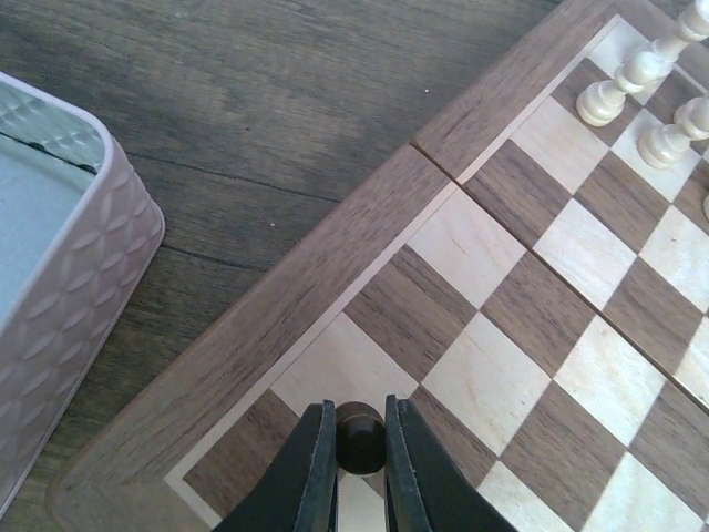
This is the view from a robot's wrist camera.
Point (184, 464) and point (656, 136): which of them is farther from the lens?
Point (656, 136).
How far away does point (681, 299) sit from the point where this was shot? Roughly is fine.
6 inches.
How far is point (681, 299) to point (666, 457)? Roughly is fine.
2 inches.
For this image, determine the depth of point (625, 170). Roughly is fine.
6 inches.
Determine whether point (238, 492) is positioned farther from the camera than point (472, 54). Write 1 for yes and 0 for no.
0
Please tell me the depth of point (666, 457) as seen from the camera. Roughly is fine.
5 inches.
